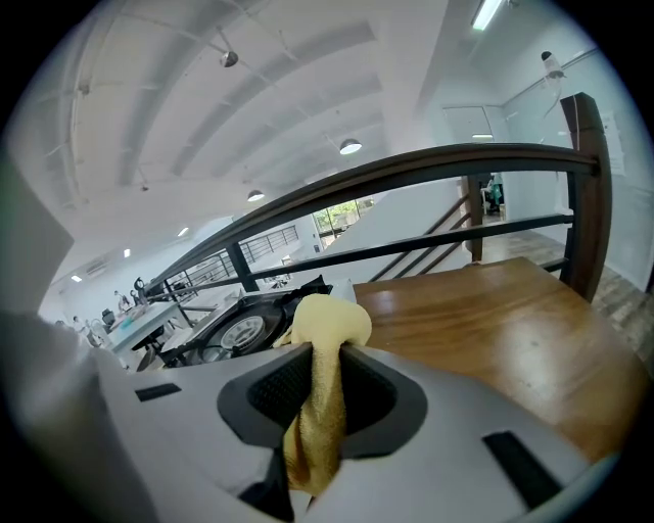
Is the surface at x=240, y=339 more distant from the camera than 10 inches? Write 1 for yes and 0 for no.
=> 0
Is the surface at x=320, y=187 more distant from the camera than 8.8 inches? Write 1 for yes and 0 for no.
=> 1
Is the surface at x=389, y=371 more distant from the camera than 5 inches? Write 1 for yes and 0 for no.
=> 0
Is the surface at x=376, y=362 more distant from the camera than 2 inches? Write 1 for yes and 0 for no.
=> 1
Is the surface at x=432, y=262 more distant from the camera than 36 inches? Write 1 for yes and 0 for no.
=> 1
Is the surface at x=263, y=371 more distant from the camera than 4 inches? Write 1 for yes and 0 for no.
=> 0
